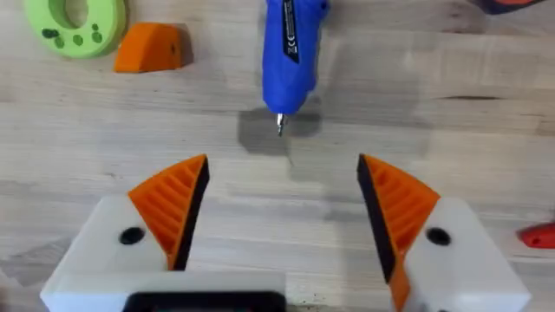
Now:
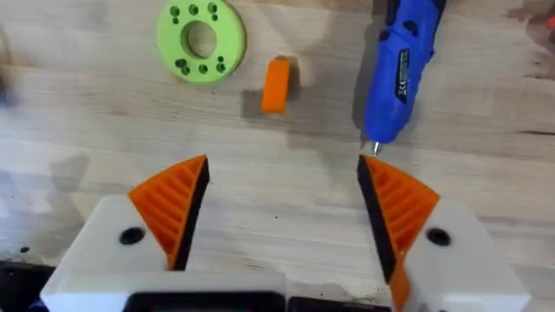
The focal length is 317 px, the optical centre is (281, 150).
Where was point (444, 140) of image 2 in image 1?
[364, 112]
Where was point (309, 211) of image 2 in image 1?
[225, 202]
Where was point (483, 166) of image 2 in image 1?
[413, 141]
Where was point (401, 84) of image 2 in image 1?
[289, 40]
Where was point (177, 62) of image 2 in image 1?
[44, 32]
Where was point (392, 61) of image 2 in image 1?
[277, 14]
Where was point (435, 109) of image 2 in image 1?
[349, 76]
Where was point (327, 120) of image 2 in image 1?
[230, 95]
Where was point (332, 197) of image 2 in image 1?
[249, 185]
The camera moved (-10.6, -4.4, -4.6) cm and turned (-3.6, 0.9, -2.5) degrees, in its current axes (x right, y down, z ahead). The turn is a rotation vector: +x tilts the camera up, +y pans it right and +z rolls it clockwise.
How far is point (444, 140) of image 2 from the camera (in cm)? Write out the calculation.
In image 1: (364, 112)
Lens distortion: small
With the camera's turn undone = (364, 112) rotated by (3.6, -0.9, 2.5) degrees = (361, 95)
Shift in x = 361 - 444 = -83 px
Pixels from centre = 361 - 281 = 80 px
Depth = (focal length · move right - pixels from centre · move ahead) / shift = (317 · (-10.6) - 80 · (-4.6)) / (-83) = (-3360.2 - (-368)) / (-83) = -2992.2 / (-83) = 36.1 cm
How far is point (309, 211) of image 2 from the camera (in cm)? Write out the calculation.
In image 1: (225, 202)
Lens distortion: small
With the camera's turn undone = (225, 202) rotated by (3.6, -0.9, 2.5) degrees = (219, 179)
Shift in x = 219 - 309 = -90 px
Pixels from centre = 219 - 281 = -62 px
Depth = (focal length · move right - pixels from centre · move ahead) / shift = (317 · (-10.6) - (-62) · (-4.6)) / (-90) = (-3360.2 - 285.2) / (-90) = -3645.4 / (-90) = 40.5 cm
